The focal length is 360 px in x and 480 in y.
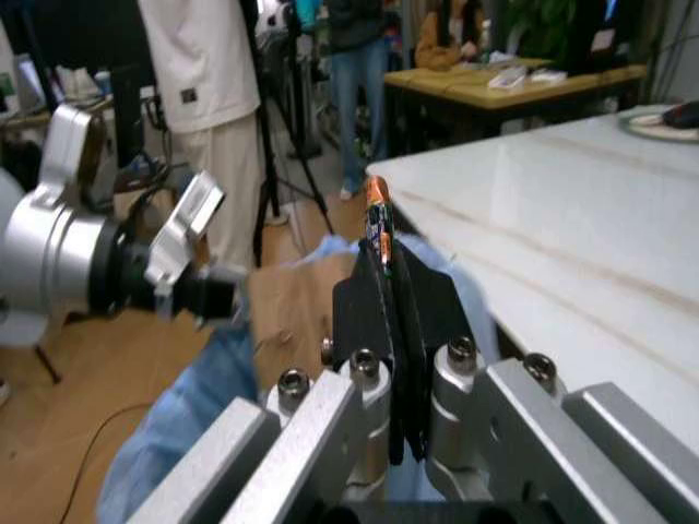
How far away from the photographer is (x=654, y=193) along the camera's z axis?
1.721 feet

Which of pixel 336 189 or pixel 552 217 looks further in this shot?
pixel 336 189

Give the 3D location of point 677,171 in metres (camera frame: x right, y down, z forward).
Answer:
(0.540, -0.113, 0.574)

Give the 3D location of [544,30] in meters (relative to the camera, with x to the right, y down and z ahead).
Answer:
(1.352, -1.206, 2.410)

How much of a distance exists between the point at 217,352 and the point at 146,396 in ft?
4.334

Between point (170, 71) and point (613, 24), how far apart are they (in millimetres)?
1699

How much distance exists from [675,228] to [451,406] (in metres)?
0.533

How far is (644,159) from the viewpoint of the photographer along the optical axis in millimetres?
627

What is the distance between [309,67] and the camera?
3.974 m

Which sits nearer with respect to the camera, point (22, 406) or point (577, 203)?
point (577, 203)

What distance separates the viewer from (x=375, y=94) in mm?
2468

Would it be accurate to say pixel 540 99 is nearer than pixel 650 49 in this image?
Yes

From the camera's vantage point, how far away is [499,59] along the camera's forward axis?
6.812ft

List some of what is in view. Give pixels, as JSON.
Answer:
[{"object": "small thin wrapper", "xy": [378, 224]}]

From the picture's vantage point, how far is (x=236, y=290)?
312mm

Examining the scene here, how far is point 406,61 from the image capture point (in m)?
2.790

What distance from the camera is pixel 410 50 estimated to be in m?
2.772

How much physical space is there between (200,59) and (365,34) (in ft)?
5.155
